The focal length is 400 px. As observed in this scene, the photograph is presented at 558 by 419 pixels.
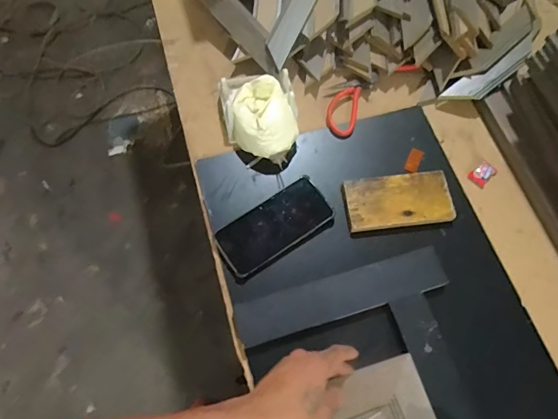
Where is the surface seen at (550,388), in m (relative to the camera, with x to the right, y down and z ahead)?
(0.341, 0.225, 0.501)

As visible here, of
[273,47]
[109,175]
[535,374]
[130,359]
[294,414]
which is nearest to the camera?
[294,414]

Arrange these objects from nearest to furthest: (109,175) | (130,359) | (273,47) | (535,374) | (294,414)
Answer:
(294,414), (535,374), (273,47), (130,359), (109,175)

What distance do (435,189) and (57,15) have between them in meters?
1.699

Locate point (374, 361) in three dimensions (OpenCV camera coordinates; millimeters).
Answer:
(119, 190, 496)

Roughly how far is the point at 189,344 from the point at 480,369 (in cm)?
102.0

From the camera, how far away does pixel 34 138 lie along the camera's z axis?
1413 millimetres

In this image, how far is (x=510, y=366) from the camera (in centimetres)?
50.3

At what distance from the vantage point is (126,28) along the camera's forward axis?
1.813m

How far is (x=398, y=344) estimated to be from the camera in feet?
1.668

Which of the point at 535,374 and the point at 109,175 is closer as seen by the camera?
the point at 535,374

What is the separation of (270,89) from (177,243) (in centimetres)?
92.3

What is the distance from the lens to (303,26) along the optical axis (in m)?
0.622

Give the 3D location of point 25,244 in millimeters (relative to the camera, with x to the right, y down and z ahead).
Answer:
(-864, 119, 1359)

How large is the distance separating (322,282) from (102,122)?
1282 millimetres

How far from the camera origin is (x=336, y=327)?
0.521m

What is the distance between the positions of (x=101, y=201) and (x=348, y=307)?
116.1cm

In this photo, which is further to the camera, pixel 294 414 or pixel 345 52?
pixel 345 52

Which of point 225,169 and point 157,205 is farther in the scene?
point 157,205

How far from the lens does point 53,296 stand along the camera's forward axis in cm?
131.2

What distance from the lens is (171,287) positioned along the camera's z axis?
4.481 ft

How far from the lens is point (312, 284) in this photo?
0.537 m

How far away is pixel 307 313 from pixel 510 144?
409 mm
